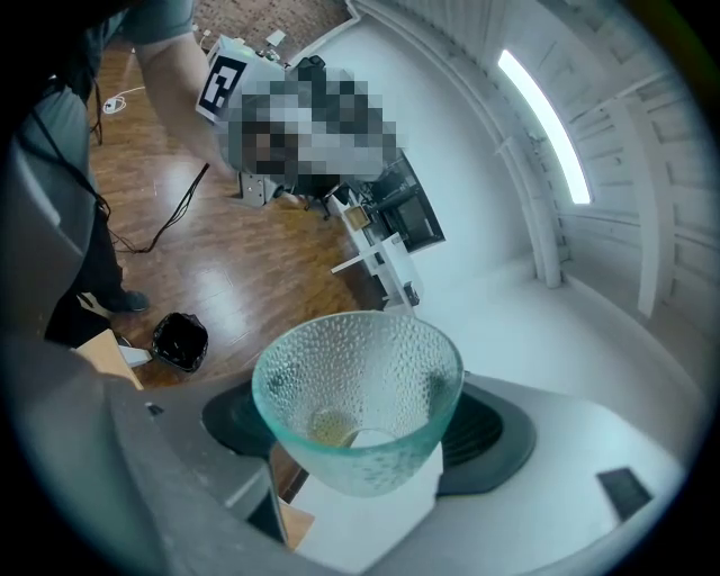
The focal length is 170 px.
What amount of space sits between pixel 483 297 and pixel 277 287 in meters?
2.456

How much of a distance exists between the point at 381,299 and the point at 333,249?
1.270 metres

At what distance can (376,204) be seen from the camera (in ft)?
9.456

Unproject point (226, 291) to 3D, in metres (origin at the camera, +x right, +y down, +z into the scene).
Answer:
(-0.949, 0.081, 1.035)

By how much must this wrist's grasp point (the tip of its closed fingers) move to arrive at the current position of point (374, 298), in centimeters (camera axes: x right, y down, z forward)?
(24.3, 24.2, 264.6)

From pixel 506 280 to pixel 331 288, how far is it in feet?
7.503

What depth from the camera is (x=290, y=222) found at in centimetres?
181.9

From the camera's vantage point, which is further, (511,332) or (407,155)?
(407,155)

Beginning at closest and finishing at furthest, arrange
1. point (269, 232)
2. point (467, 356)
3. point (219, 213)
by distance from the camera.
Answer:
point (219, 213) → point (467, 356) → point (269, 232)

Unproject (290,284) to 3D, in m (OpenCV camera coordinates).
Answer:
(-0.650, 0.033, 1.543)

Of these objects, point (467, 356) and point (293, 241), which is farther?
point (293, 241)

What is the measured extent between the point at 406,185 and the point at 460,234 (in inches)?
45.51

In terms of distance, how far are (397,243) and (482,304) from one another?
135.8cm

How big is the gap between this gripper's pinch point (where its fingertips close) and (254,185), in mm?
191

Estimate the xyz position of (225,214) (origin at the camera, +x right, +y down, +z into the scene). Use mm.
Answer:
(-1146, -568, 1181)

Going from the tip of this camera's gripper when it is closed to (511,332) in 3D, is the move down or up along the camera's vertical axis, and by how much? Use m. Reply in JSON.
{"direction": "down", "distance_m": 0.429}

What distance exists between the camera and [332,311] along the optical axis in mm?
1862

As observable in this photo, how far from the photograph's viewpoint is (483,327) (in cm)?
152.3

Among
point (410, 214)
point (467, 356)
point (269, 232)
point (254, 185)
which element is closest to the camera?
point (254, 185)

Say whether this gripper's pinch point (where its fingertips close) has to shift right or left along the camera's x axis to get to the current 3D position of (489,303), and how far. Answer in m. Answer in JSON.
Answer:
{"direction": "right", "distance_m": 1.625}

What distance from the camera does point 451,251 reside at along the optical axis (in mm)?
2346

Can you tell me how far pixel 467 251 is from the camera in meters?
2.237

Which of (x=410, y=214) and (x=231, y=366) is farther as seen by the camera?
(x=410, y=214)

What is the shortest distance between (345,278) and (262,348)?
142.3cm

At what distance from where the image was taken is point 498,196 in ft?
5.920

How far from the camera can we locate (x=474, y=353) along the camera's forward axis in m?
1.304

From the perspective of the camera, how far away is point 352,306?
2.198 m
